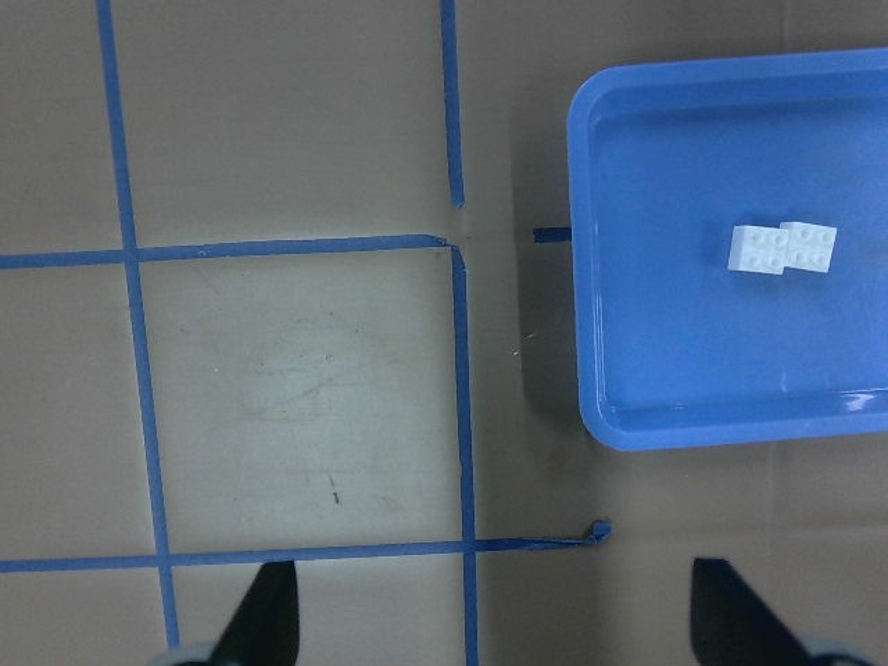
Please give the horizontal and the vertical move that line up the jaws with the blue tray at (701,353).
17.7 centimetres right / 0.7 centimetres up
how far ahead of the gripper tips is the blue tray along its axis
roughly 33.2 centimetres
